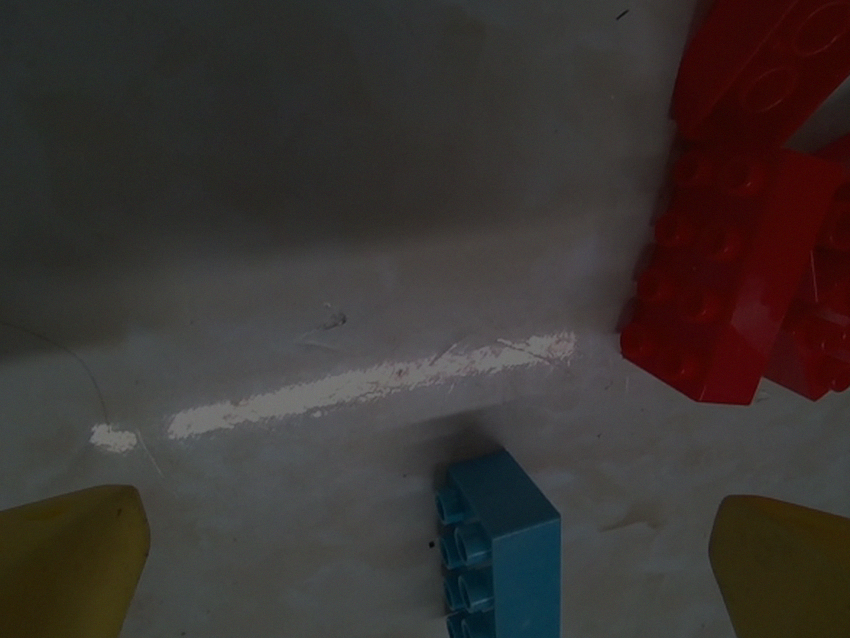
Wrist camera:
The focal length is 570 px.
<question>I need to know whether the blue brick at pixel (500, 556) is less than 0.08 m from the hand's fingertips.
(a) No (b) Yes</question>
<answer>b</answer>
